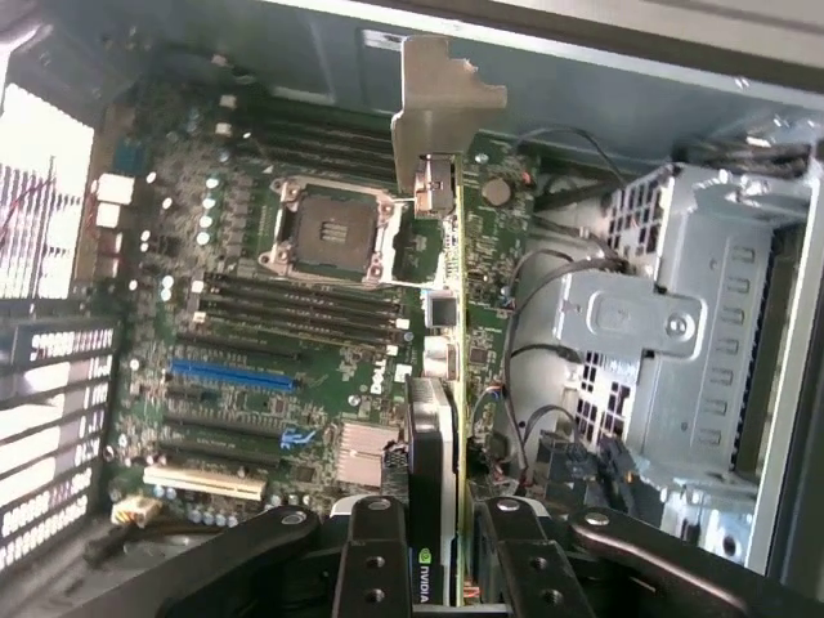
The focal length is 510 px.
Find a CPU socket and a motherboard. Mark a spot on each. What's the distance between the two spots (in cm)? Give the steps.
CPU socket: at (336, 228), depth ≈ 37.6 cm
Motherboard: at (287, 286), depth ≈ 37.5 cm
Offset across the image ≈ 5.6 cm
Depth offset = 37.6 − 37.5 = 0.1 cm
Distance = √(offset across the image² + depth offset²) = √(5.6² + 0.1²) = 5.6 cm
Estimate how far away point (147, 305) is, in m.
0.375
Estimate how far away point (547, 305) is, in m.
0.394
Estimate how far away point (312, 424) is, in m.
0.380
